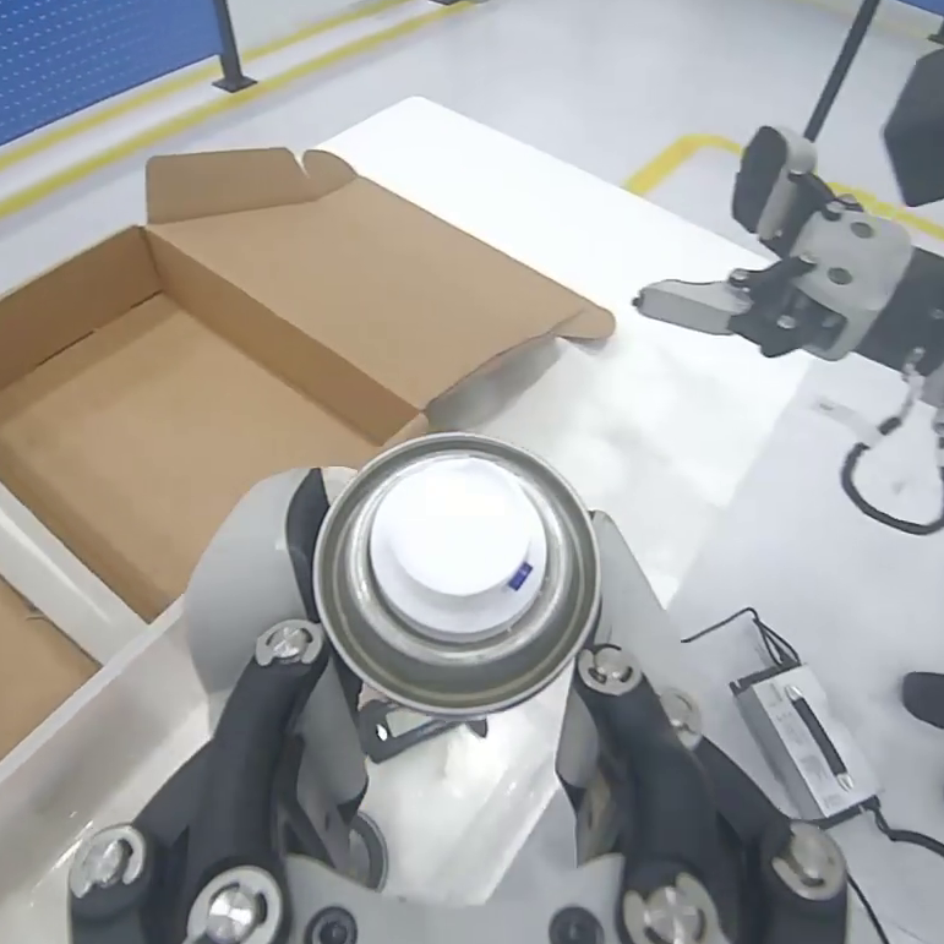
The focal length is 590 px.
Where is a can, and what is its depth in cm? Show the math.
Position in the image: (457, 569)
Endpoints: (314, 576), (599, 576)
Apparent size = 599 - 314 = 285 px
Real size: about 4.9 cm
Depth = focal length * real size / apparent size = 590 * 4.9 / 285 = 10.1 cm
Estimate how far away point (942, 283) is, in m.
0.264
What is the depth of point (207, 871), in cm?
6.7
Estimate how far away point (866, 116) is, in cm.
253.2
